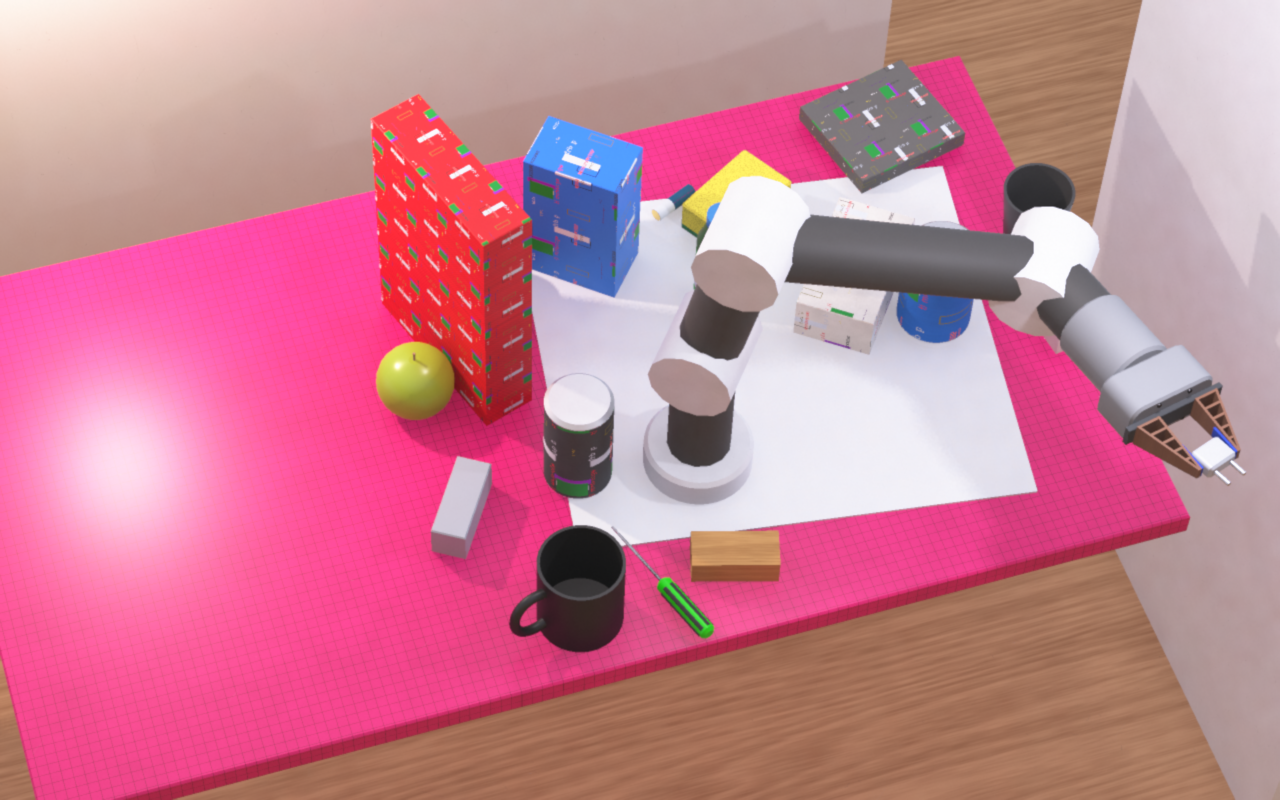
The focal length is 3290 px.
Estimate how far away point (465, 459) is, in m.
3.129
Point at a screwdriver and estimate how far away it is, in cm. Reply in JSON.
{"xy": [678, 600], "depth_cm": 306.4}
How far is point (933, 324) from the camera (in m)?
3.236
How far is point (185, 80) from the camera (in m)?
3.445
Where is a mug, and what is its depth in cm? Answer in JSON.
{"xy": [576, 590], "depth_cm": 308.5}
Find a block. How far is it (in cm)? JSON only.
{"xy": [461, 507], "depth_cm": 309.7}
